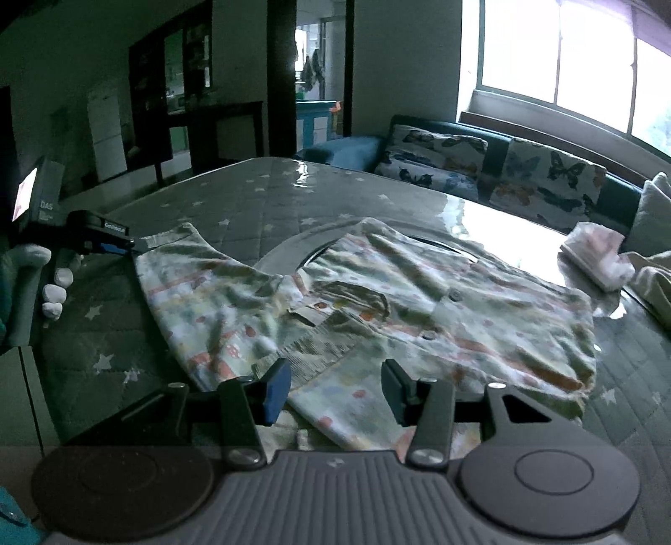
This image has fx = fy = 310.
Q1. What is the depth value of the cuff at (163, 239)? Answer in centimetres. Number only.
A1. 40.1

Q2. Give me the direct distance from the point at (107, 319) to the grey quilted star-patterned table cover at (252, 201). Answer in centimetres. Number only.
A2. 33.5

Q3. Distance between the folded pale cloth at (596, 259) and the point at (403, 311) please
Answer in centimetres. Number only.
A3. 32.9

